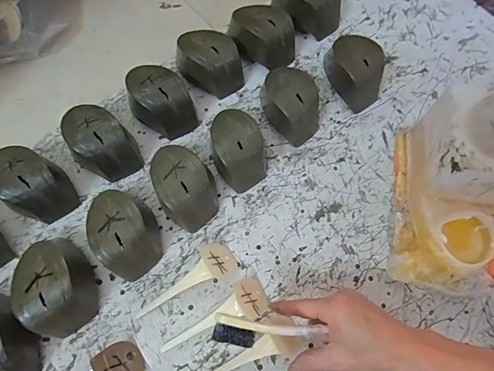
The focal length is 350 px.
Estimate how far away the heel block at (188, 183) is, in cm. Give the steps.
Edge pixels: (155, 153), (210, 219)
Physical span ~ 11.1 cm
Span in the image = sqrt((210 - 155)**2 + (219 - 153)**2) = 86 px
Distance from the camera = focal length * physical span / span in the image = 350 * 11.1 / 86 = 45.2 cm
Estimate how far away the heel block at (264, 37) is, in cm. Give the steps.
Edge pixels: (226, 32), (295, 32)
Physical span ~ 10.4 cm
Span in the image = 295 - 226 = 69 px
Distance from the camera = focal length * physical span / span in the image = 350 * 10.4 / 69 = 52.8 cm
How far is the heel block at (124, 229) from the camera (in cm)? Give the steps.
Edge pixels: (126, 192), (126, 280)
Physical span ~ 10.8 cm
Span in the image = 280 - 192 = 88 px
Distance from the camera = focal length * physical span / span in the image = 350 * 10.8 / 88 = 43.0 cm
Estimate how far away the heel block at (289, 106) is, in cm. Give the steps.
Edge pixels: (293, 67), (294, 146)
Physical span ~ 11.0 cm
Span in the image = sqrt((294 - 293)**2 + (146 - 67)**2) = 79 px
Distance from the camera = focal length * physical span / span in the image = 350 * 11.0 / 79 = 48.7 cm
